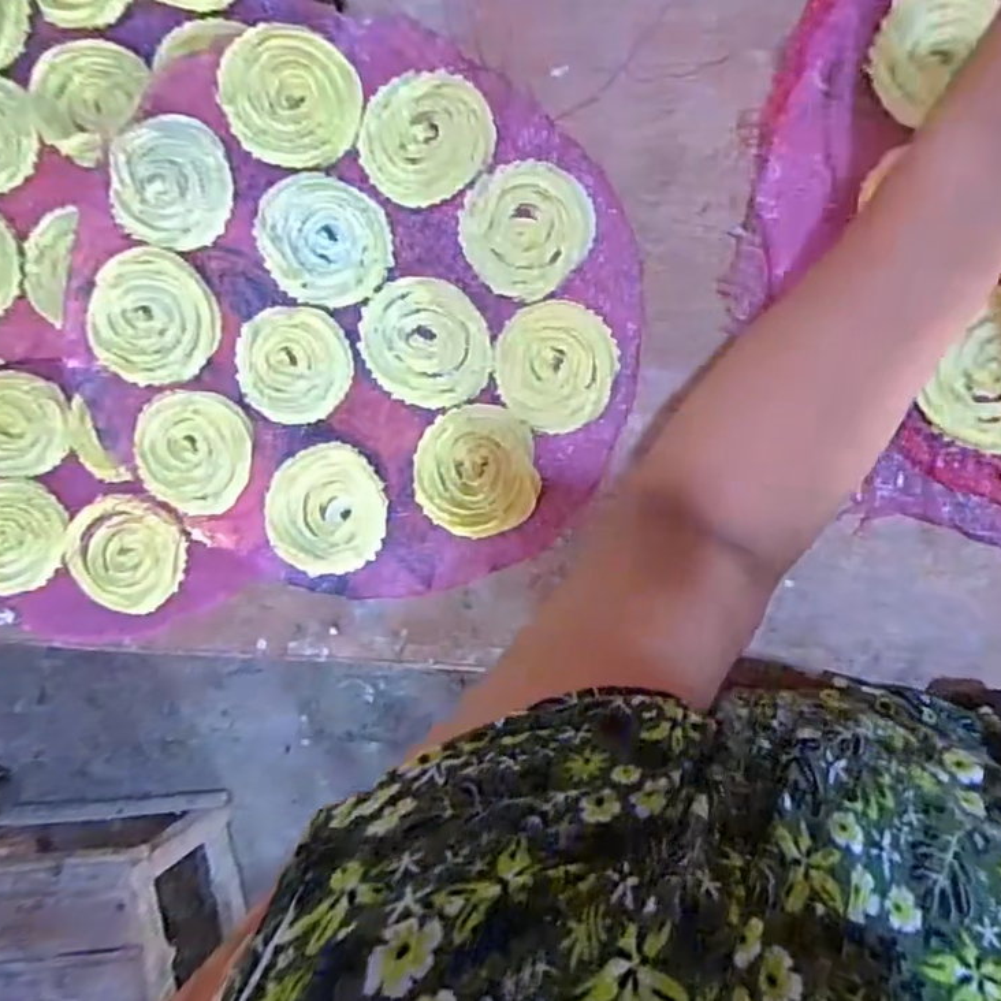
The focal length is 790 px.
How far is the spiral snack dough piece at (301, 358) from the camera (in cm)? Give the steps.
Opposite edges: (236, 365), (354, 365)
Actual span ~ 7.3 cm
Apparent span = 354 - 236 = 118 px
Distance from the camera = focal length * actual span / apparent span = 790 * 7.3 / 118 = 48.9 cm
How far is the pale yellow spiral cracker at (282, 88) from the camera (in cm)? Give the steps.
Opposite edges: (218, 96), (364, 96)
Actual span ~ 8.9 cm
Apparent span = 364 - 218 = 146 px
Distance from the camera = focal length * actual span / apparent span = 790 * 8.9 / 146 = 48.2 cm
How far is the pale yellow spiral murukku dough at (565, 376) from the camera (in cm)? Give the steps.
Opposite edges: (556, 300), (556, 434)
Actual span ~ 8.0 cm
Apparent span = 434 - 300 = 134 px
Distance from the camera = focal length * actual span / apparent span = 790 * 8.0 / 134 = 47.2 cm
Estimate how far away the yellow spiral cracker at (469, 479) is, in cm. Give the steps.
Opposite edges: (476, 403), (476, 539)
Actual span ~ 8.3 cm
Apparent span = 539 - 403 = 136 px
Distance from the camera = focal length * actual span / apparent span = 790 * 8.3 / 136 = 48.2 cm
